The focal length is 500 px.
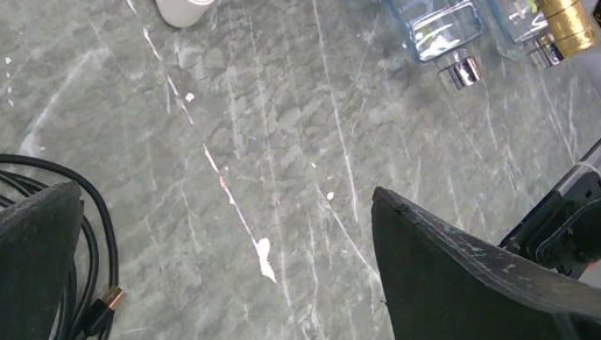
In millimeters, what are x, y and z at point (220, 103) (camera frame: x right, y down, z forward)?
(-63, -53, 389)

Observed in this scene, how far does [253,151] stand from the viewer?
39.6 centimetres

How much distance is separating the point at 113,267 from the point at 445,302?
25.9cm

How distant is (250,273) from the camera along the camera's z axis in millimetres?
370

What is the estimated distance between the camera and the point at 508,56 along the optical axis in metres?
0.633

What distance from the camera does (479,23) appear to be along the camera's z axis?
43.1cm

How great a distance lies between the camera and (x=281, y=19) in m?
0.446

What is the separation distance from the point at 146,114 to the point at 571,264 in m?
0.479

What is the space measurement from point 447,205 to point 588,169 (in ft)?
0.885

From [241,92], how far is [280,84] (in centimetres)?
4.0

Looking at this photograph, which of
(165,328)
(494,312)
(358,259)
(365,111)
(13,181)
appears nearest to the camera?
(494,312)

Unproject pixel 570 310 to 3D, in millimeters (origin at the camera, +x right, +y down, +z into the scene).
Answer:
(34, 18, 69)

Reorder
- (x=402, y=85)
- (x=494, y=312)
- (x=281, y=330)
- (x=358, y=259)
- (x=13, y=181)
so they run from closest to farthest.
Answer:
1. (x=494, y=312)
2. (x=13, y=181)
3. (x=281, y=330)
4. (x=358, y=259)
5. (x=402, y=85)

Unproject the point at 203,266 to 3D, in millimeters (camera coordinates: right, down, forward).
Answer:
(-68, 67, 350)

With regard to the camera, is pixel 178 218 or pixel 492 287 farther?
pixel 178 218

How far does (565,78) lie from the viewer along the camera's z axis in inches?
27.74

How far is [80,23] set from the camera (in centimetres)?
33.9

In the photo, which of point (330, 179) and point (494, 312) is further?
point (330, 179)

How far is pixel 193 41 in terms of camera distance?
1.277ft

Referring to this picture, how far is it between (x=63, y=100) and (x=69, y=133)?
0.91 inches

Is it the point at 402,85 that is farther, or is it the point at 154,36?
the point at 402,85

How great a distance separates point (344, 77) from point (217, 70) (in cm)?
13.2

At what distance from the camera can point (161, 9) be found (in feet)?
1.193
